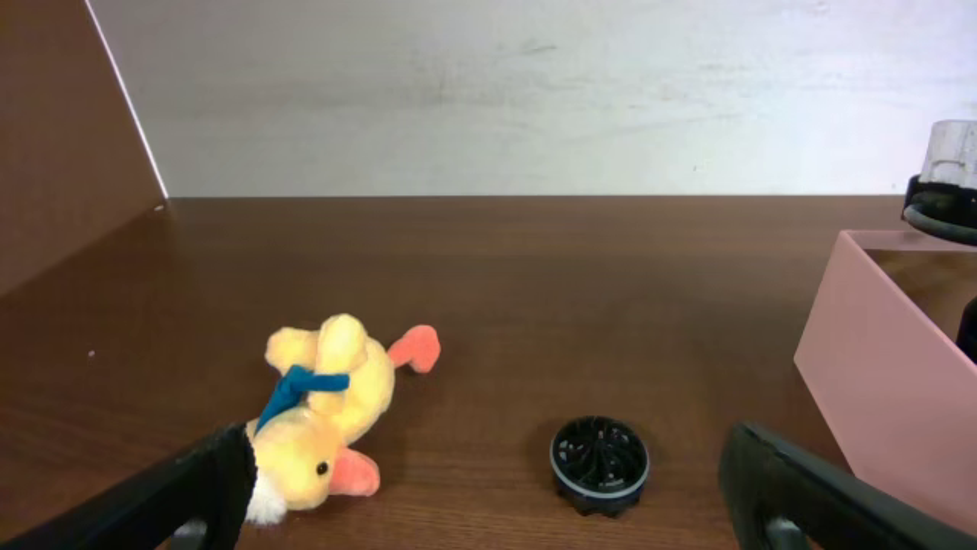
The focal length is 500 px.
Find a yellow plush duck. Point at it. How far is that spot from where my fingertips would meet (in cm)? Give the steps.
Where the fingertips would meet: pixel (486, 451), depth ≈ 9.5 cm
Yellow plush duck: pixel (333, 364), depth ≈ 27.6 cm
Forward = object depth - fingertip depth = 27.6 - 9.5 = 18.1 cm
Right of the fingertips ≈ -8.7 cm
Down from the fingertips ≈ 1.5 cm
Straight-line distance = sqrt(forward^2 + right^2 + down^2) = sqrt(18.1^2 + (-8.7)^2 + 1.5^2) = 20.1 cm
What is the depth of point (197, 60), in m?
0.592
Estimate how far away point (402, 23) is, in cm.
54.2
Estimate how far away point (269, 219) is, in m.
0.611
